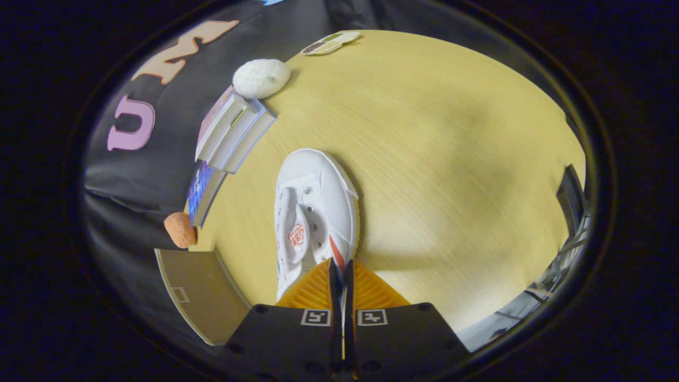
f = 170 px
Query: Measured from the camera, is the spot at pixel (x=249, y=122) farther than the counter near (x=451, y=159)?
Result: Yep.
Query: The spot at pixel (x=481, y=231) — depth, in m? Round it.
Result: 0.13 metres.
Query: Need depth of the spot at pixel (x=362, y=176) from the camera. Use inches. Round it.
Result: 8 inches.
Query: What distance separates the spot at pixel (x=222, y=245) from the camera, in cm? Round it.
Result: 32 centimetres.
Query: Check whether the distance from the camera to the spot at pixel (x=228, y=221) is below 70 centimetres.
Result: Yep.
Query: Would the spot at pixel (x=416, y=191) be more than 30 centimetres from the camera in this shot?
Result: Nope.
